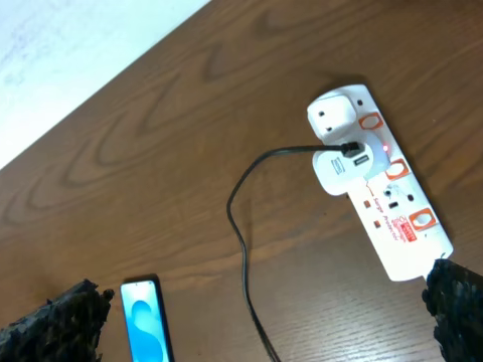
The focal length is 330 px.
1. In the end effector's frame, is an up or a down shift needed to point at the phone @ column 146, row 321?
Down.
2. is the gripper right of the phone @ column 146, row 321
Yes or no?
Yes.
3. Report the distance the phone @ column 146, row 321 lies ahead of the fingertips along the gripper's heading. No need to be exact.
28 centimeters.
